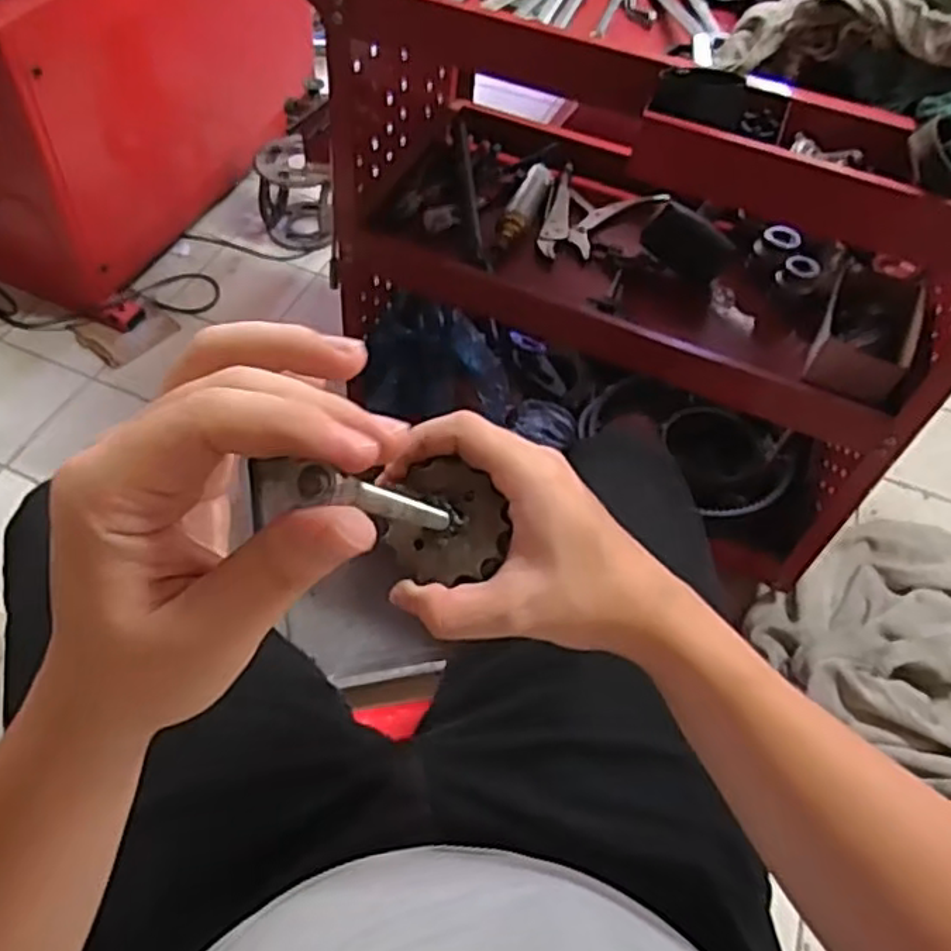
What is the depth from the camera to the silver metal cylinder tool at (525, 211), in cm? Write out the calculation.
Edges: (548, 168), (501, 247)
Physical span parallel to the image plane ≈ 12.2 cm
Span in the image = √((548 - 501)² + (247 - 168)²) = 92 px
Focal length ≈ 800 px
Distance = focal length × physical span / span in the image = 800 × 12.2 / 92 = 106.1 cm
